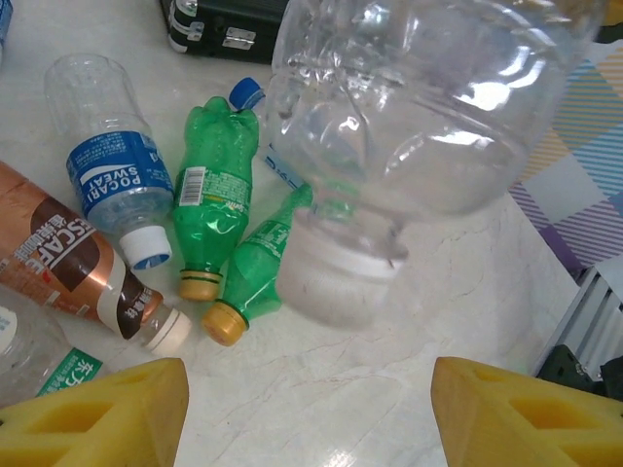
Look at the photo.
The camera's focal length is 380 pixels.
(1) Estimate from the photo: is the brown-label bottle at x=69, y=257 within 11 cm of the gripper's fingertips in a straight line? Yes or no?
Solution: No.
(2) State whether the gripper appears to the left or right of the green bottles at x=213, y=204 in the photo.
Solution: right
